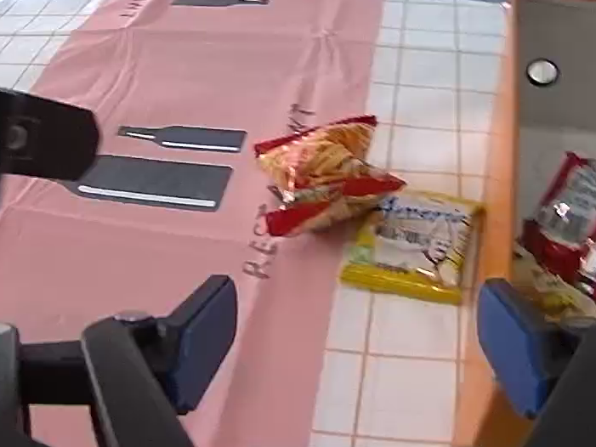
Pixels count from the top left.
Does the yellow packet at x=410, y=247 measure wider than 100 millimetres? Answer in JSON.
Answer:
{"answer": false}
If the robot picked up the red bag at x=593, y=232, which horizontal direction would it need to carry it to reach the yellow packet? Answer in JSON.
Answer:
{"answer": "left"}
